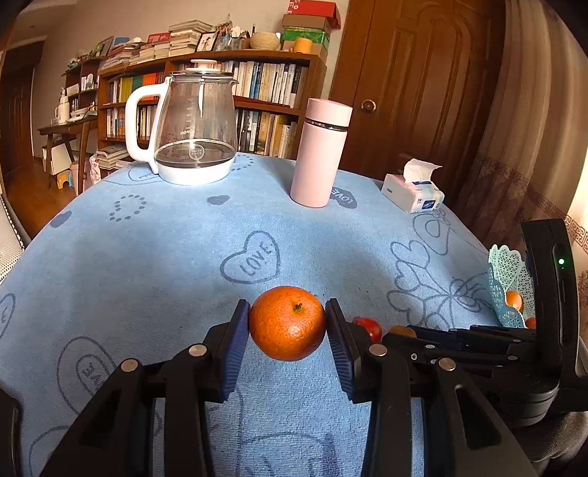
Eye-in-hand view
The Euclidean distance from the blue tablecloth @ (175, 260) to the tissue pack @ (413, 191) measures 41 cm.
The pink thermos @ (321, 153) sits 31 cm from the camera.
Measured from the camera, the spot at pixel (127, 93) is 110 cm away.
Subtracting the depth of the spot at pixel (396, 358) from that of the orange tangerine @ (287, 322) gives 3 cm.
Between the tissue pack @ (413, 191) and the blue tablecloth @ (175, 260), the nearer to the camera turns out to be the blue tablecloth.
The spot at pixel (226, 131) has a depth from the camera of 35 cm.
